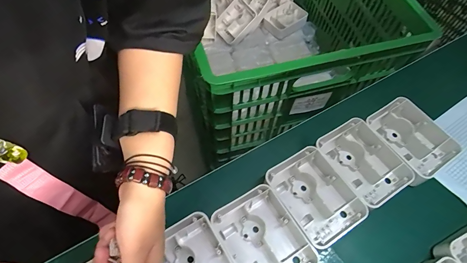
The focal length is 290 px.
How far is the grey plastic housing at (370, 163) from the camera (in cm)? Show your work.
Opposite edges: (336, 128), (394, 195)
Real size ≈ 14.1 cm
Apparent size = sqrt((394 - 336)^2 + (195 - 128)^2) = 89 px
Distance = focal length * real size / apparent size = 290 * 14.1 / 89 = 45.9 cm
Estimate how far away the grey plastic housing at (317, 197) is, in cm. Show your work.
Opposite edges: (289, 157), (345, 234)
Real size ≈ 14.2 cm
Apparent size = sqrt((345 - 289)^2 + (234 - 157)^2) = 95 px
Distance = focal length * real size / apparent size = 290 * 14.2 / 95 = 43.3 cm
